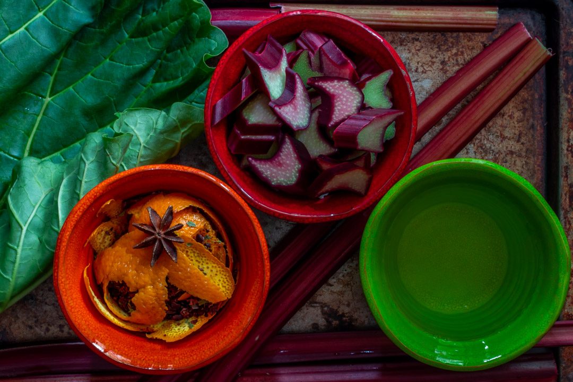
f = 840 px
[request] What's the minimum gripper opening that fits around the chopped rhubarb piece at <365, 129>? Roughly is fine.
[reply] 1 inch
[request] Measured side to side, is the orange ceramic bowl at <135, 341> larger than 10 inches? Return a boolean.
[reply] False
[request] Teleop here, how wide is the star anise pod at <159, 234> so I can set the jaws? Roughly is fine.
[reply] 1 inch
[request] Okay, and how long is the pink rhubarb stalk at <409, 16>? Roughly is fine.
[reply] 5 inches
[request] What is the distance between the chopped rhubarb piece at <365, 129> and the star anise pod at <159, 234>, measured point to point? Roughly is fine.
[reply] 5 inches
